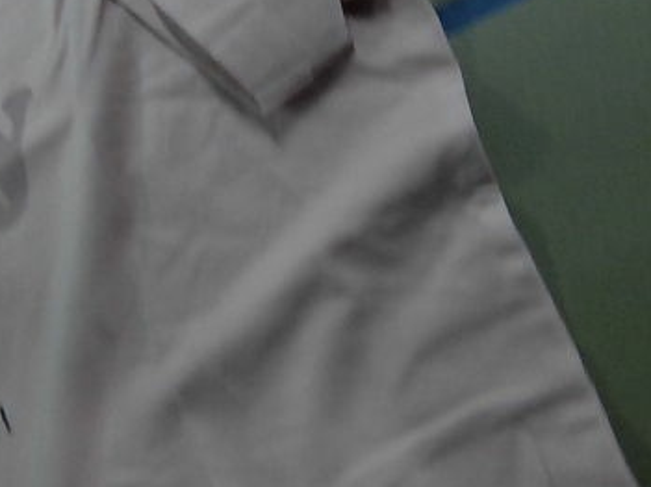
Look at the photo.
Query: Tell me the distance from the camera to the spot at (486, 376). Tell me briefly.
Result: 24.6 centimetres from the camera.
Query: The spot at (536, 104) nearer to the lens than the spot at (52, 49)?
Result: yes
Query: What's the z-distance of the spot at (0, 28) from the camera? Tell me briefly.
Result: Approximately 29.1 centimetres.
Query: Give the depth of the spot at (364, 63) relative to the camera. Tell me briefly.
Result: Close to 25.5 centimetres.
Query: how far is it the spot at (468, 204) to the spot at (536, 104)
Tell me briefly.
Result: Somewhere around 3.4 centimetres.
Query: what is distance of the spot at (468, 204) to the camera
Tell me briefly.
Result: Depth: 24.8 centimetres.
